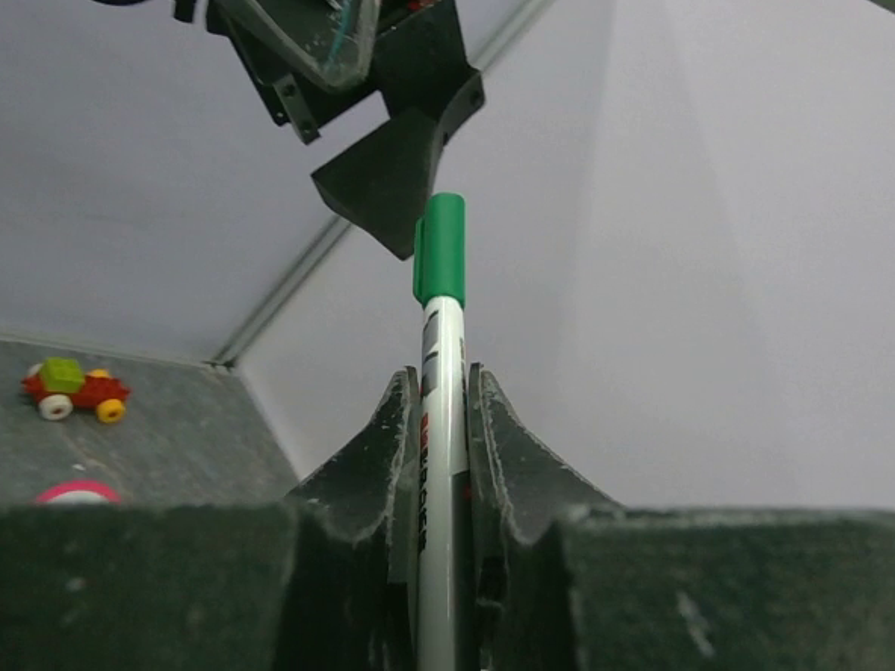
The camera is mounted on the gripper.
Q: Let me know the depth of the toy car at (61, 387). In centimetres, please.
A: about 68.8 cm
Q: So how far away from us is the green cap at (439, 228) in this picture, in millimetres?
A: about 175 mm
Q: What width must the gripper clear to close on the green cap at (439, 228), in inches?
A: about 0.5 in
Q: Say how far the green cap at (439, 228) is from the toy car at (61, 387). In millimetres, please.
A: about 667 mm
